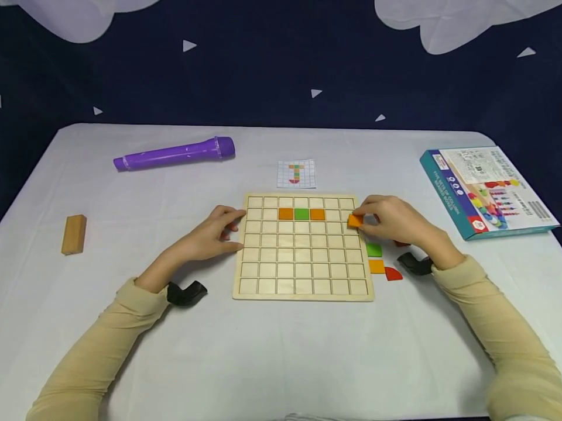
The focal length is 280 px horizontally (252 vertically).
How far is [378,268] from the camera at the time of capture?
1.497 feet

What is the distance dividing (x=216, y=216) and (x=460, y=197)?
0.453 meters

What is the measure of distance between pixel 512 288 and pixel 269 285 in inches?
15.86

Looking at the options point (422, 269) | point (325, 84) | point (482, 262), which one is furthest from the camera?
point (325, 84)

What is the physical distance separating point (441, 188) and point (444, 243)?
0.210m

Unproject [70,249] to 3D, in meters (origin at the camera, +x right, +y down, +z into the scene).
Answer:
(-0.338, 0.071, 0.451)

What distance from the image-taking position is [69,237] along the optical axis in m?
0.456

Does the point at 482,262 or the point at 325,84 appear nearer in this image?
the point at 482,262

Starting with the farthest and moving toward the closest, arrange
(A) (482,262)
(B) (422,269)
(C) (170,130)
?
1. (C) (170,130)
2. (A) (482,262)
3. (B) (422,269)

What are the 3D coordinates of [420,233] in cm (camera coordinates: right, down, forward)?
(19.7, 3.6, 38.3)

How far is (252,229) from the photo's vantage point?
49.4 centimetres

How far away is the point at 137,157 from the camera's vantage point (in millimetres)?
541

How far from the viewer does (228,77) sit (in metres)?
0.544

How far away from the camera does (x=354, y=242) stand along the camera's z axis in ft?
1.580

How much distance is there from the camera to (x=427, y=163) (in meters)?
0.575

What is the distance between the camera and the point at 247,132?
0.636 metres

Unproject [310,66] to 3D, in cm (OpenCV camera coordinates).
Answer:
(5.8, -31.2, 53.8)

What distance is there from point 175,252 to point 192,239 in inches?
1.22

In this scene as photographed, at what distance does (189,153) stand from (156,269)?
0.925ft

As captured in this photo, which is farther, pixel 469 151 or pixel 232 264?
pixel 469 151

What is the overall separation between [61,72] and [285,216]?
1.603ft

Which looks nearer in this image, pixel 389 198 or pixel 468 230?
pixel 389 198

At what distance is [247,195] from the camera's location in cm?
53.5
